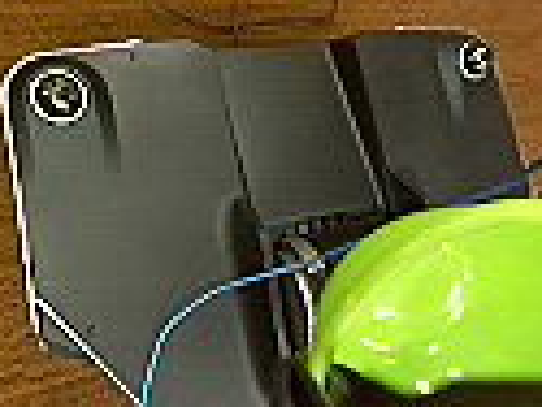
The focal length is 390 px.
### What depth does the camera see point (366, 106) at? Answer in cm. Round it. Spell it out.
Fifty-two centimetres.

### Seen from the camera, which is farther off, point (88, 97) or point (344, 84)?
Point (344, 84).

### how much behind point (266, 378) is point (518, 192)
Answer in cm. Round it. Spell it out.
Nineteen centimetres.

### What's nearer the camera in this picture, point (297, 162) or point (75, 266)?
Point (75, 266).

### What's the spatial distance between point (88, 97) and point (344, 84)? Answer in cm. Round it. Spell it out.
Thirty-three centimetres.

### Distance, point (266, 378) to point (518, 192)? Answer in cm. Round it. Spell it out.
Forty-four centimetres.

